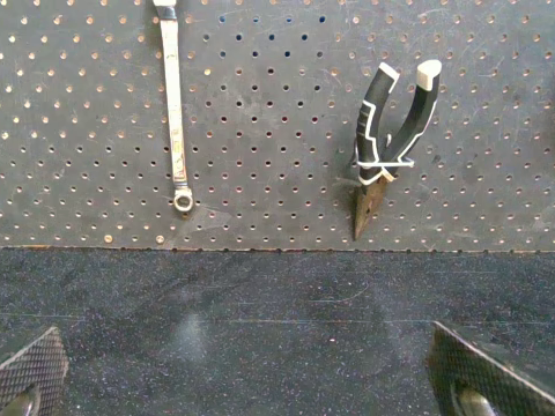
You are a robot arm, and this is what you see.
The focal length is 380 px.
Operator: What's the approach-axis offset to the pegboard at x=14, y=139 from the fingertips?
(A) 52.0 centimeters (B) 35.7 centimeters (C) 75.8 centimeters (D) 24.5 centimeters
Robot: D
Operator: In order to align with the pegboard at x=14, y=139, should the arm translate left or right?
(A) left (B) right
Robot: A
